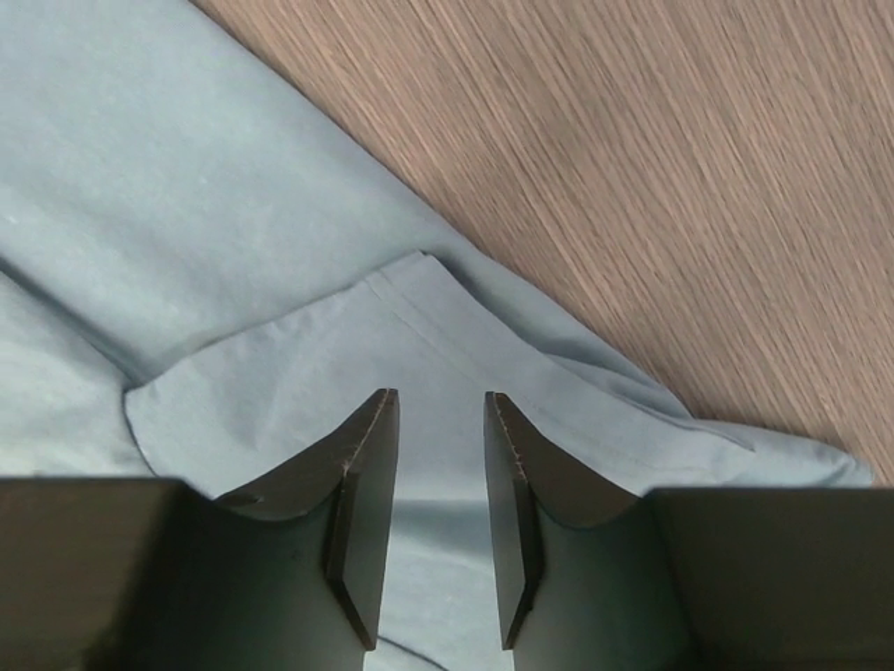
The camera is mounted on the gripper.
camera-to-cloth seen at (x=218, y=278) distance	205mm
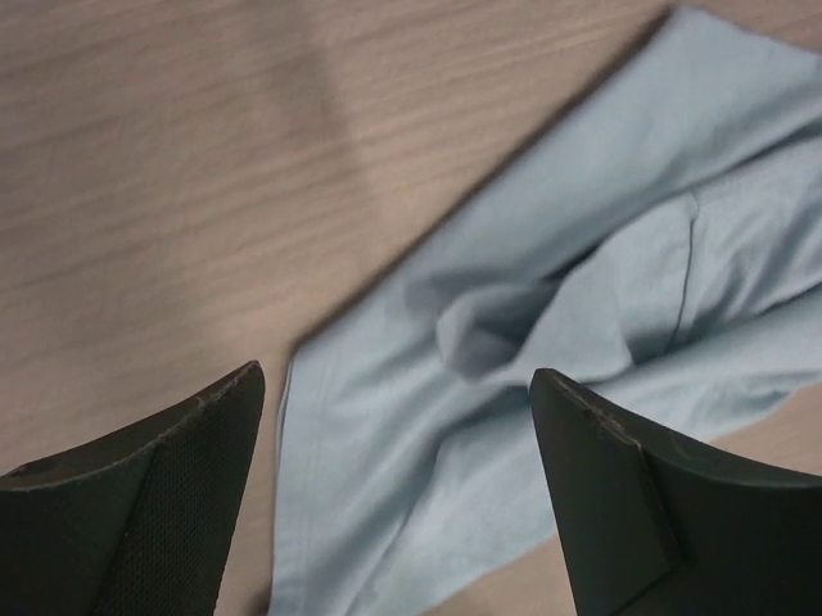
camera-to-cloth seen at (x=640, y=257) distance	286mm
